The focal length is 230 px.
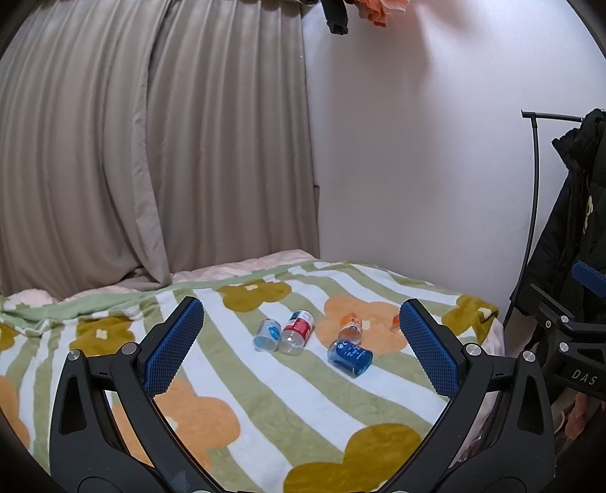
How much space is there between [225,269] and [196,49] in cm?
117.3

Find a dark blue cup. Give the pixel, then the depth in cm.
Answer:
(350, 357), 42.9 cm

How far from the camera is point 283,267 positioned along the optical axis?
1054 mm

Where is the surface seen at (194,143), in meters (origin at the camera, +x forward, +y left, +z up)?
(0.977, 0.522, 0.447)

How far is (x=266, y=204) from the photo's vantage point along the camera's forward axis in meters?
1.27

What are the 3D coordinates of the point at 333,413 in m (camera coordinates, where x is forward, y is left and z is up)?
(0.328, -0.056, -0.315)

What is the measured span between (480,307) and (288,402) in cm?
57.8

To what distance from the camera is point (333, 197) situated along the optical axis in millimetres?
1266

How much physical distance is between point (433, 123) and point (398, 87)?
25.3cm

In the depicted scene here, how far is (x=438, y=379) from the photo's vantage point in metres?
0.07

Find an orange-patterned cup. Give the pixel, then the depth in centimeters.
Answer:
(350, 327), 53.0 centimeters

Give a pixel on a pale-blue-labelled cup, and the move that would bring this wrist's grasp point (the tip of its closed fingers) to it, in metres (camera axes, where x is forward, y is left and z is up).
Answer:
(267, 334), offset (0.390, 0.083, -0.199)

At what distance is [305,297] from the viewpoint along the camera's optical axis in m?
0.72

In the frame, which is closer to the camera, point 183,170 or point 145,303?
point 145,303

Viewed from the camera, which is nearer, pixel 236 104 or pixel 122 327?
pixel 122 327

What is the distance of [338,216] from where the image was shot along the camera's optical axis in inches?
49.43

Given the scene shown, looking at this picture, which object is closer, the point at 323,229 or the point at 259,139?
the point at 259,139

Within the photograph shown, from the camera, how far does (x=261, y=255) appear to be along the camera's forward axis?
126.2cm

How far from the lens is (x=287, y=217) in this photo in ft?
4.31

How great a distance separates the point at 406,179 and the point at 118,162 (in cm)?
121.8

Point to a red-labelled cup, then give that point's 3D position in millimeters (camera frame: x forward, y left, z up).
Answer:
[297, 332], at (530, 11, -230)

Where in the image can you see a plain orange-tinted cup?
(395,321)
